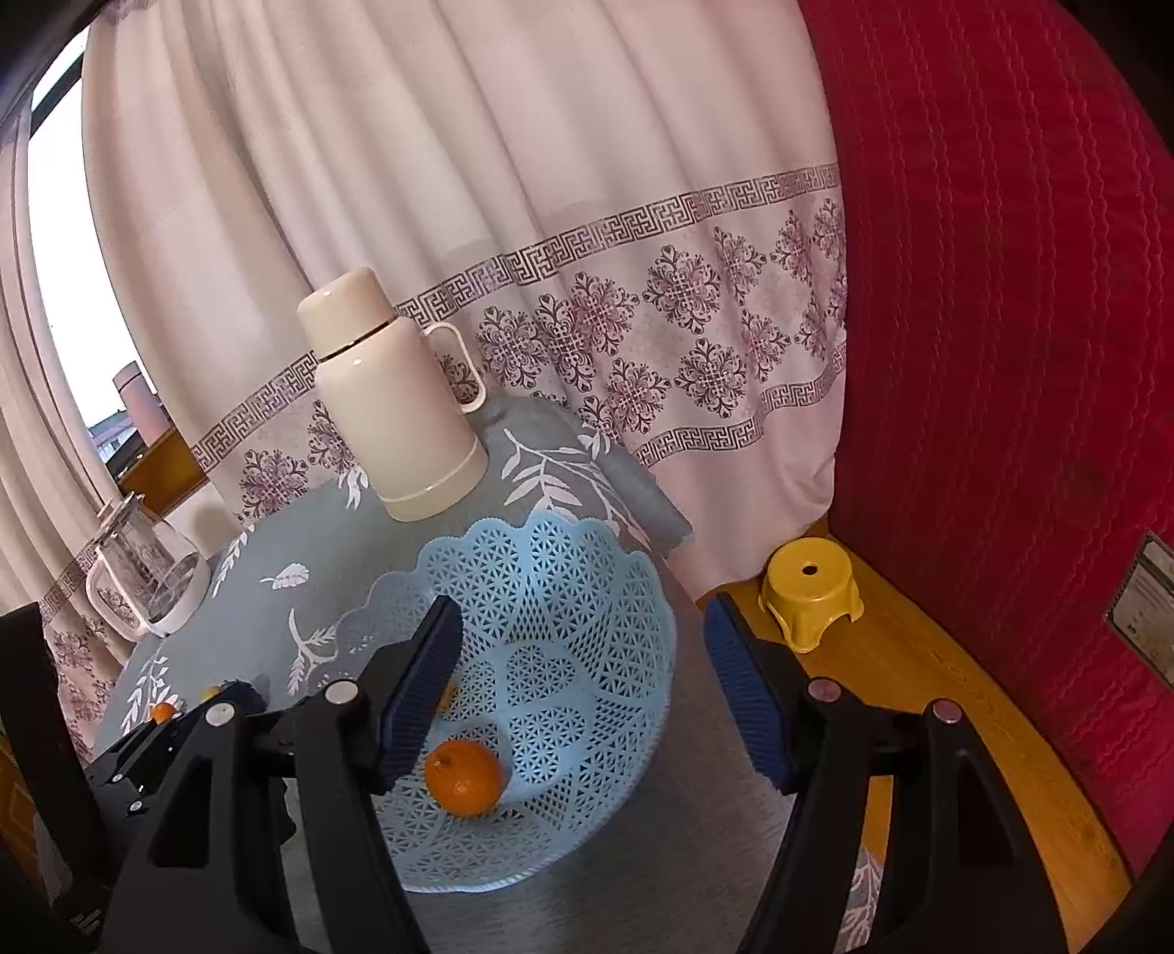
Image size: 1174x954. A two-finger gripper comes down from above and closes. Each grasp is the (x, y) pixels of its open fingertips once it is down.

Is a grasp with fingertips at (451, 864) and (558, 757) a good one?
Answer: No

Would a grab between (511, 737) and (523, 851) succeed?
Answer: No

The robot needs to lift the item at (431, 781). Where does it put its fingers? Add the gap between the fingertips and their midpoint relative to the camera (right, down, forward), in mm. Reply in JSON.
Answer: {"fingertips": [[450, 834], [509, 738]], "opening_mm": 62, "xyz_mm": [-50, 149, 180]}

